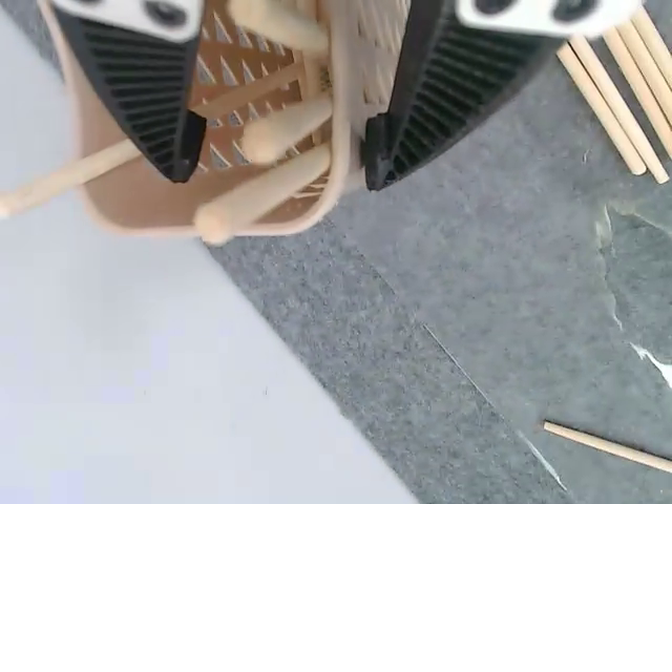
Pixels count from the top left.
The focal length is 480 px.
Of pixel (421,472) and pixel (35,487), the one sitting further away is pixel (421,472).
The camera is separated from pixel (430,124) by 4.0 inches.
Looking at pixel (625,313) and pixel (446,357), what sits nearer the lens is pixel (625,313).
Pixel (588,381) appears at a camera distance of 10.0 inches.
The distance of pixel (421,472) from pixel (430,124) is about 11.1 inches.
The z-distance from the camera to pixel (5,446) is 8.1 inches.
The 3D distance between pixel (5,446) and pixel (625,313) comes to 11.5 inches.
